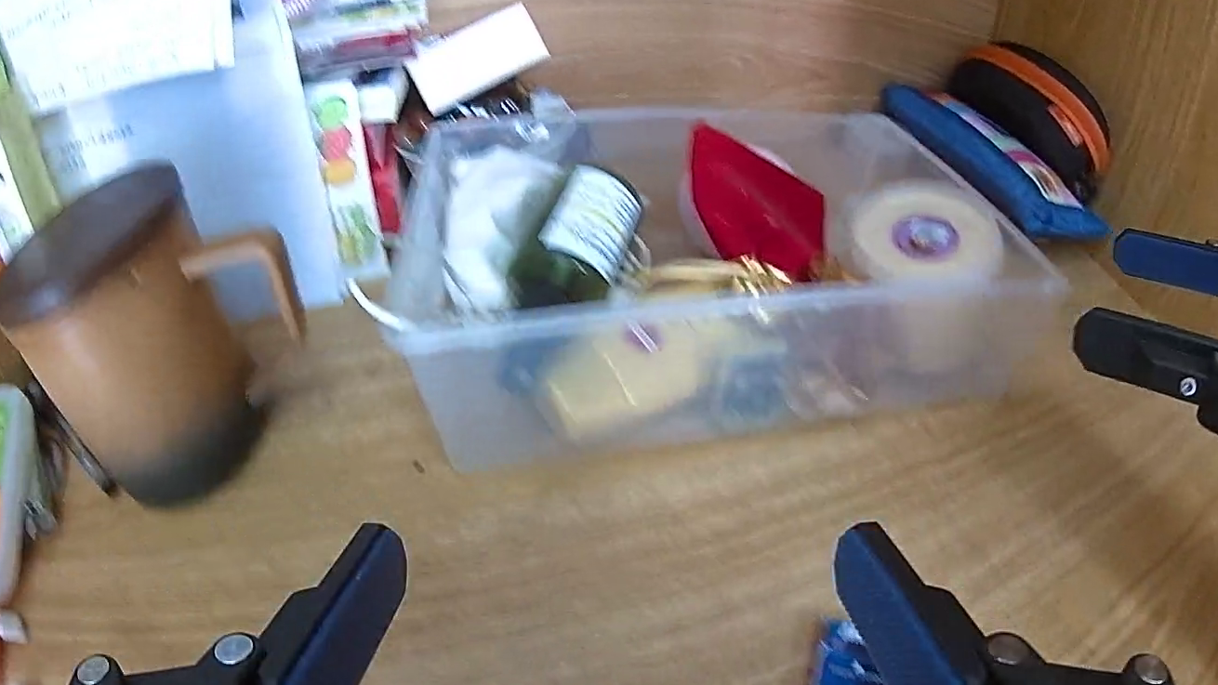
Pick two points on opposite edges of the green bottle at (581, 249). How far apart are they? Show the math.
True span ~ 3.3 cm
Endpoints: (541, 224), (618, 273)
Span in pixels = sqrt((618 - 541)**2 + (273 - 224)**2) = 91 px
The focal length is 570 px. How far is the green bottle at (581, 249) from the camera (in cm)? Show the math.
Distance from the camera = focal length * true span / span in pixels = 570 * 3.3 / 91 = 20.7 cm
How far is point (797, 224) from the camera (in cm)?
23.2
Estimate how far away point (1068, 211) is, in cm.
30.6
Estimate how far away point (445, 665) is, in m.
0.15
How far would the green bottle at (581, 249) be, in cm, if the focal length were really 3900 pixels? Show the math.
Distance from the camera = focal length * true span / span in pixels = 3900 * 3.3 / 91 = 141.4 cm
